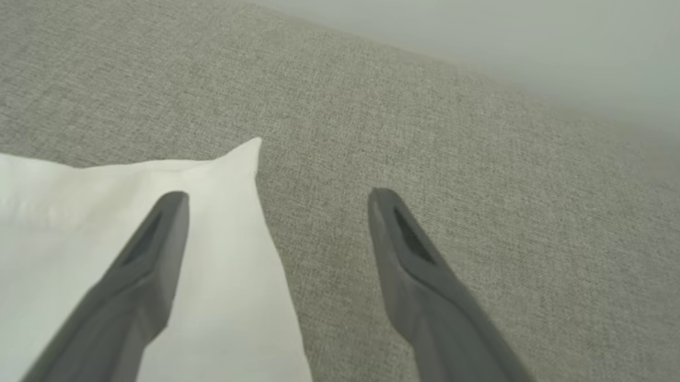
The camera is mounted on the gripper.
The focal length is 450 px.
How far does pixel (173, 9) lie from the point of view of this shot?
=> 20.1 cm
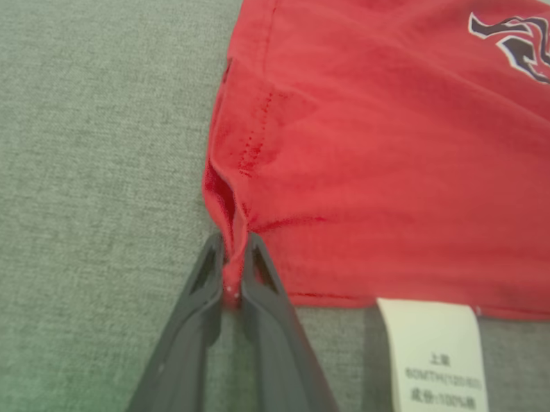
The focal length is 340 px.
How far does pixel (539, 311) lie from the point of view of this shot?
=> 11.6 cm
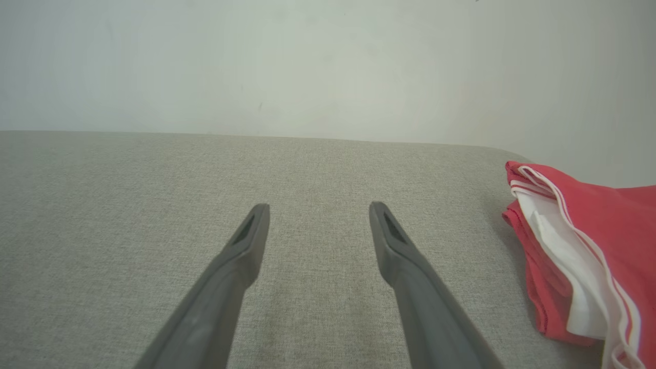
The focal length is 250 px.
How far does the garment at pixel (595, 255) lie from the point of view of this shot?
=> 15.8 cm
